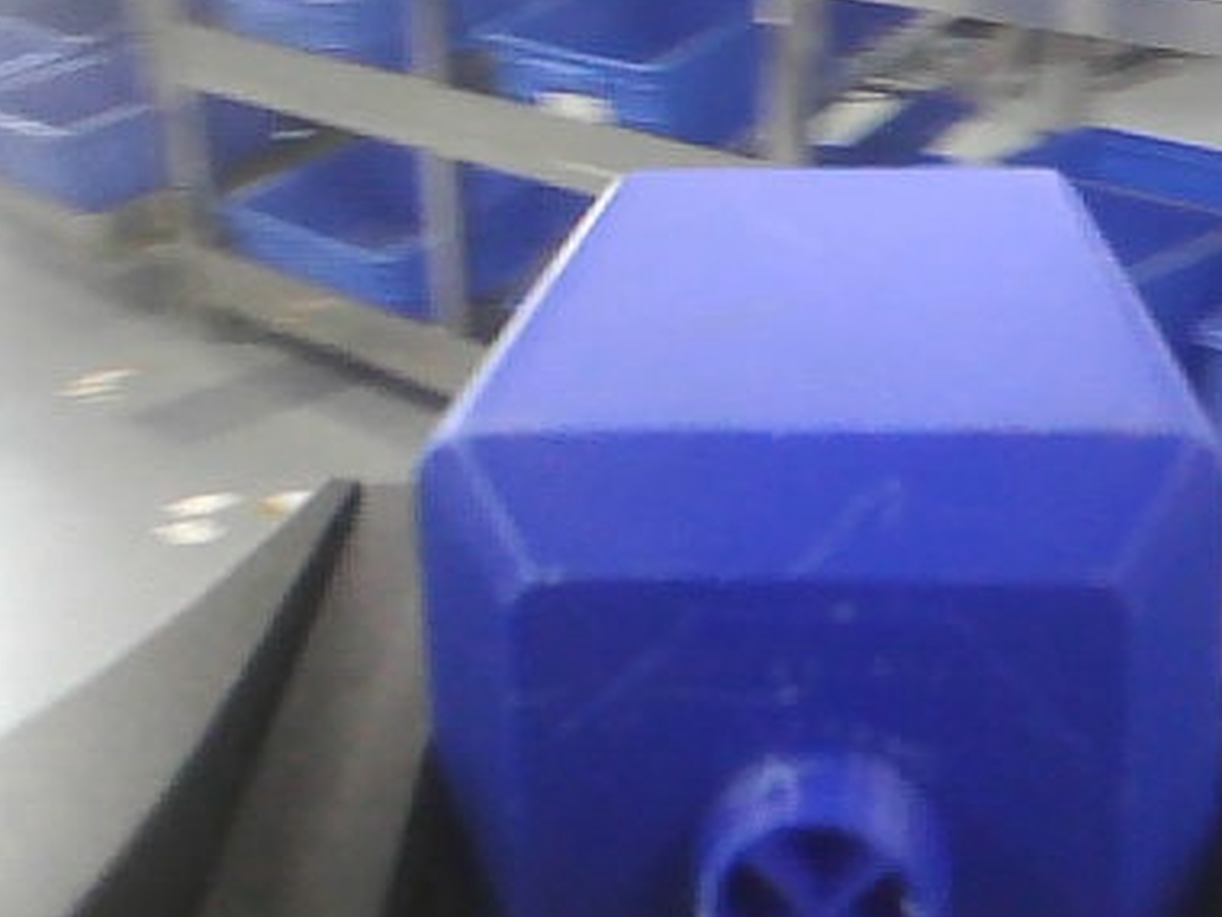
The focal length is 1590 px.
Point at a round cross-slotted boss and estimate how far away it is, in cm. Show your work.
Pixel: (828, 873)
Edges: (696, 894), (947, 894)
Size in the image = 947 − 696 = 251 px
True size ≈ 1.3 cm
Depth = focal length × true size ÷ size in the image = 1590 × 1.3 ÷ 251 = 8.2 cm
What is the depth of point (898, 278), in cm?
10.5
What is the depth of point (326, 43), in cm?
240.4
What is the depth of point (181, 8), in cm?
258.0
